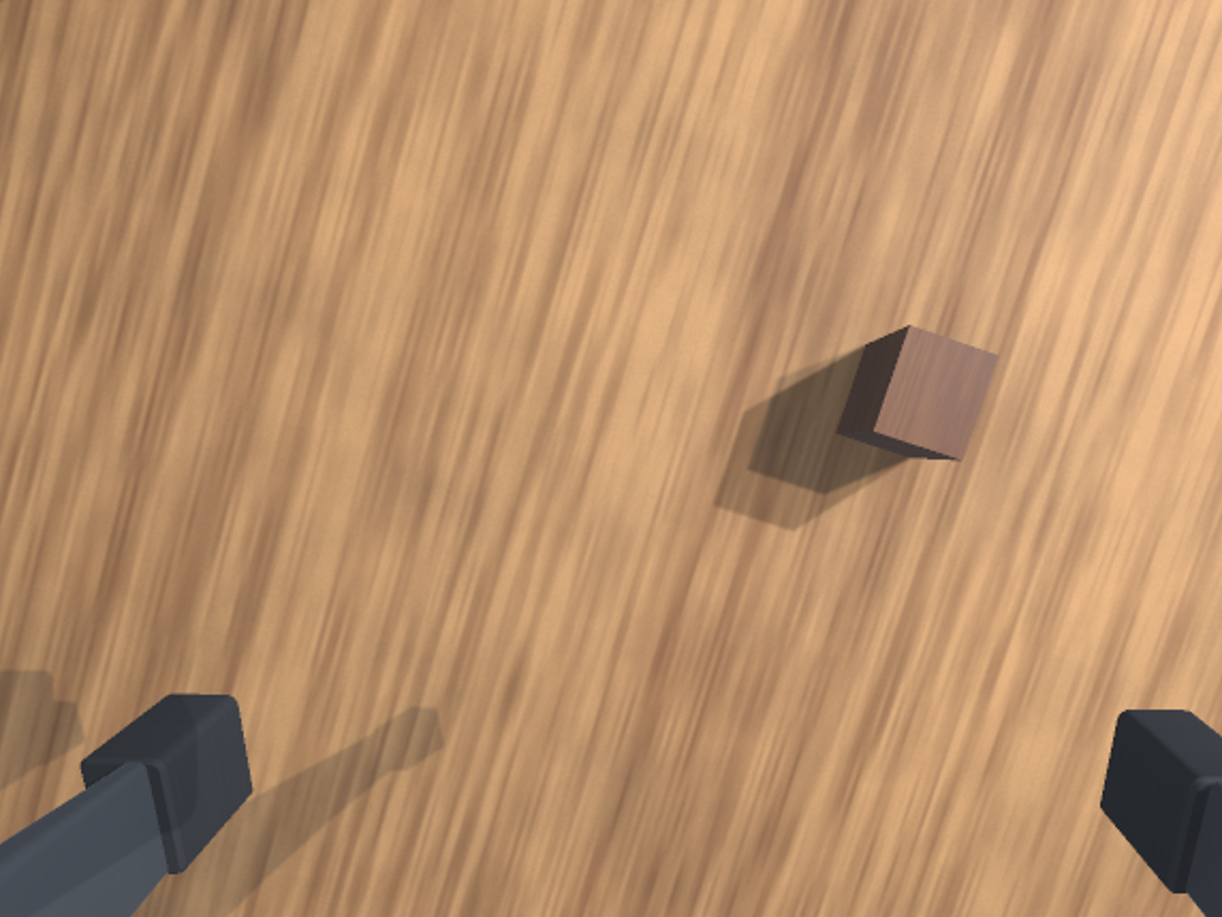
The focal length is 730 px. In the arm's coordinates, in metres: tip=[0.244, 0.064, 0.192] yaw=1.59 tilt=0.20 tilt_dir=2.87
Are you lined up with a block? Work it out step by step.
Block: at (917, 394)
Going straight down, the gripper lands at: (649, 556)
Error right in the picture ≈ 0.077 m
Error up in the picture ≈ 0.055 m
Picture right, in the arm's axes = (cos(yaw), sin(yaw)) = (cos(1.59), sin(1.59)) = (-0.019, 1.000)
Picture up, in the arm's axes = (-sin(yaw), cos(yaw)) = (-1.000, -0.019)
Move = error right · picture right + error up · picture up = 0.077 · (-0.019, 1.000) + 0.055 · (-1.000, -0.019) = (-0.056, 0.076) m
Target = tip + move = (0.244, 0.064) + (-0.056, 0.076) = (0.188, 0.140) m
Length of the move = √((-0.056)² + 0.076²) = 0.094 m
Lined up (within 0.02 m)? 0.094 ≥ 0.02, so no
